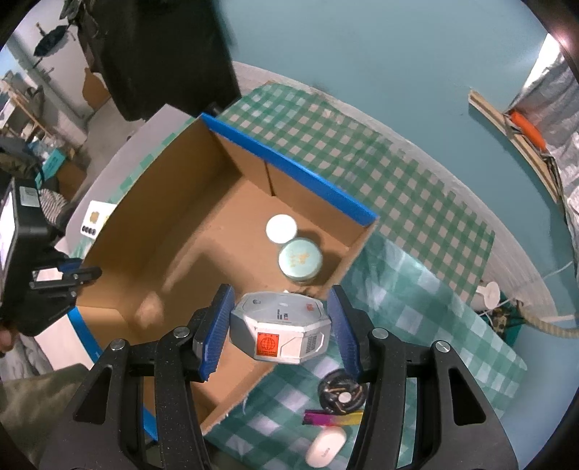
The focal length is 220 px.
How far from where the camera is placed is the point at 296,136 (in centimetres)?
74.8

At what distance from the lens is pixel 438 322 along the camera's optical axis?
9.04 inches

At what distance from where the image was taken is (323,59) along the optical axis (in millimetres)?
579

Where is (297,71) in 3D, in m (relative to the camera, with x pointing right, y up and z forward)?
(0.067, 0.640, 0.710)

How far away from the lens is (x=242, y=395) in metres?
0.14

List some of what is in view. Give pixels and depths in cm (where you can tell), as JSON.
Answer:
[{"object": "black round disc", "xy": [342, 394], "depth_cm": 19.7}, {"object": "coloured strip", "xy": [333, 418], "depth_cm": 20.0}, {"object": "jar", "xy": [281, 229], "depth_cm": 22.8}, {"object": "grey octagonal box", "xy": [280, 333], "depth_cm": 9.9}, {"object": "white oval case", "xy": [326, 447]}]

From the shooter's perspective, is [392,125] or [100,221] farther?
[392,125]

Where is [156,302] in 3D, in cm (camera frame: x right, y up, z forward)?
(-17.6, -9.7, 27.2)

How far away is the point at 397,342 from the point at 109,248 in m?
0.29

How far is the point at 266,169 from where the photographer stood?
0.24m

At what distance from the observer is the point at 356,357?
0.07 metres

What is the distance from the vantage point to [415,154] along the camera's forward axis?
635 millimetres

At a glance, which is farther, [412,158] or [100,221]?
[412,158]

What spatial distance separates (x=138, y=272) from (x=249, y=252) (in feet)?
0.58

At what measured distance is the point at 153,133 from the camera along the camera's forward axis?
37.1cm

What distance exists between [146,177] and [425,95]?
0.69 meters

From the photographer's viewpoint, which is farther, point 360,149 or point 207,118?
point 360,149

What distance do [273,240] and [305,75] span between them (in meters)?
0.79
